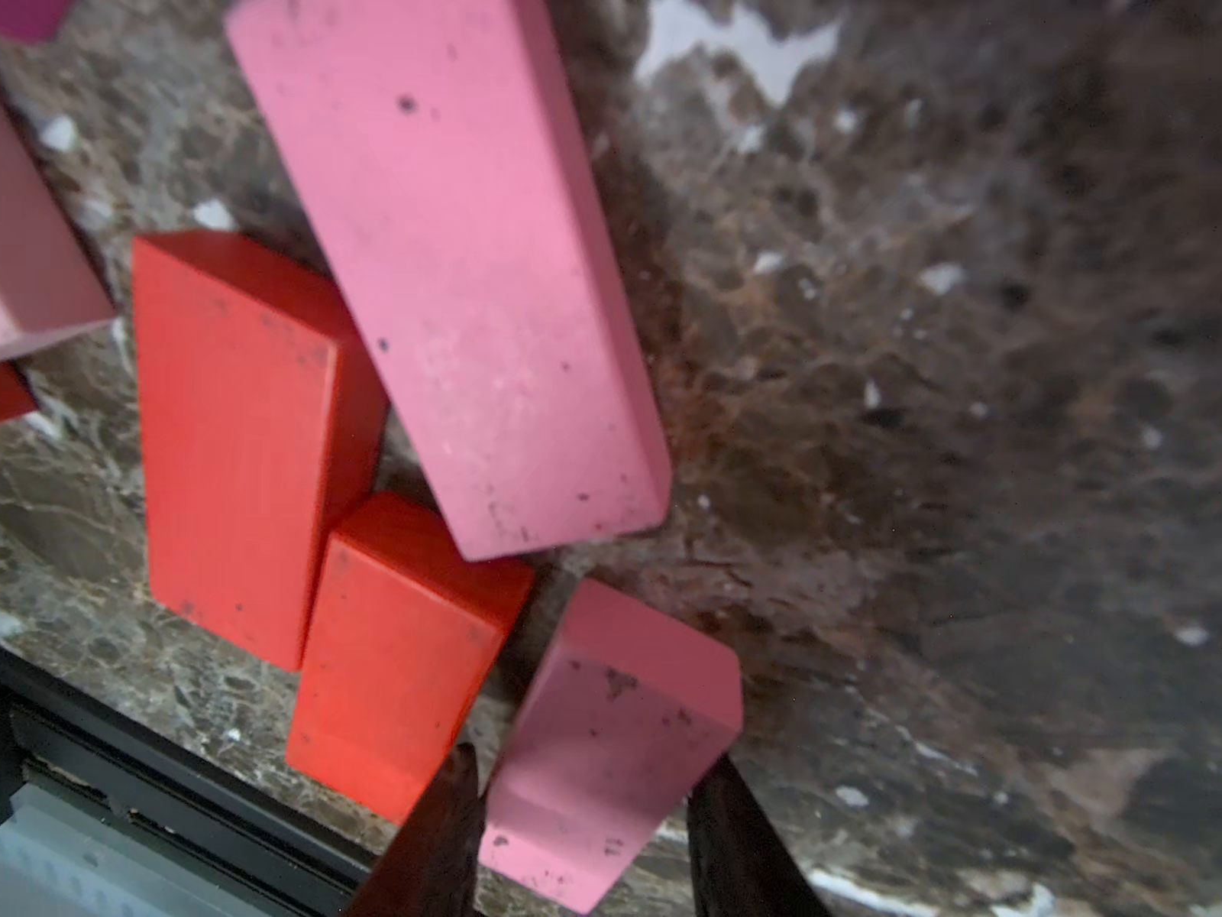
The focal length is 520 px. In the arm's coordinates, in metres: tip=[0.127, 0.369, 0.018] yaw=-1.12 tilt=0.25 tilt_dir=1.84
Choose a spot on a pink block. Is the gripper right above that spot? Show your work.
Pink block: pixel (631, 711)
Going straight down, the gripper lands at: (585, 765)
Offset right in the picture: about 0.010 m
Offset up in the picture: about 0.025 m
Picture right, in the arm's axes = (cos(yaw), sin(yaw)) = (cos(-1.12), sin(-1.12)) = (0.436, -0.900)
Picture up, in the arm's axes = (-sin(yaw), cos(yaw)) = (0.900, 0.436)
Move = offset right * picture right + offset up * picture up = 0.010 * (0.436, -0.900) + 0.025 * (0.900, 0.436) = (0.027, 0.002) m
Goal = tip + move = (0.127, 0.369) + (0.027, 0.002) = (0.154, 0.371) m
Distance to move = sqrt(0.027^2 + 0.002^2) = 0.027 m
Lined up (within 0.02 m)? 0.027 >= 0.02, so no
